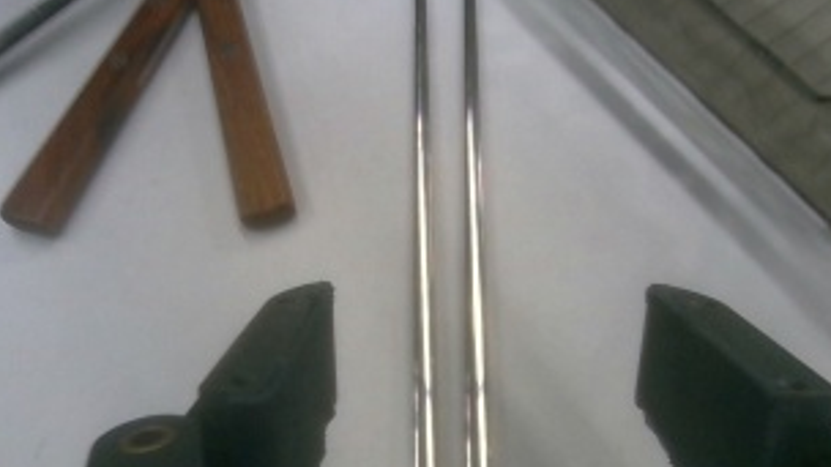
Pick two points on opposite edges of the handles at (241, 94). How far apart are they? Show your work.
Actual size ≈ 1.4 cm
Opposite edges: (216, 101), (261, 90)
Apparent size = sqrt((261 - 216)^2 + (101 - 90)^2) = 46 px
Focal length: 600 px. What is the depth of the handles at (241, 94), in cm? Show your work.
Distance from the camera = focal length * actual size / apparent size = 600 * 1.4 / 46 = 18.3 cm
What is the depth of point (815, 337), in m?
0.16
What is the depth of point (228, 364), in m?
0.08
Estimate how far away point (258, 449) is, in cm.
6.9
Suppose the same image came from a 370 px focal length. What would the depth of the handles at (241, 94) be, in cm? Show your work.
Distance from the camera = focal length * actual size / apparent size = 370 * 1.4 / 46 = 11.3 cm
